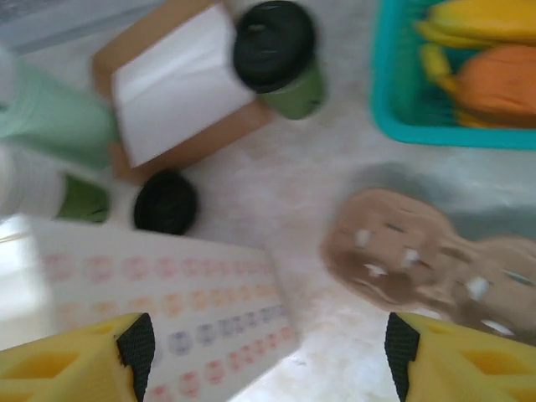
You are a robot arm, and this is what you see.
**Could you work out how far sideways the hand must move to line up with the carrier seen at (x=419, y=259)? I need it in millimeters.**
right: 145

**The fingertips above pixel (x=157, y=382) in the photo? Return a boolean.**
True

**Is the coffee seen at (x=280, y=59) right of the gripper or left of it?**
right

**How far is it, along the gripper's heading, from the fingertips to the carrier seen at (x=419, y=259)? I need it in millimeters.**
191

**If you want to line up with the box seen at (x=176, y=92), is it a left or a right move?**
left

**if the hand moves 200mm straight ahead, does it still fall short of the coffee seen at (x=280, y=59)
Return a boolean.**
True

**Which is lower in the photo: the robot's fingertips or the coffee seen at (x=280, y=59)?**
The robot's fingertips

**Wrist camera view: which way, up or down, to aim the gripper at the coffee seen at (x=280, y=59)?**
up

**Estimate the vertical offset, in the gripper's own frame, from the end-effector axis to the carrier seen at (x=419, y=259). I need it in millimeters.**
down: 112

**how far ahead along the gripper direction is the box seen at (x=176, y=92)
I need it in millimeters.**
405

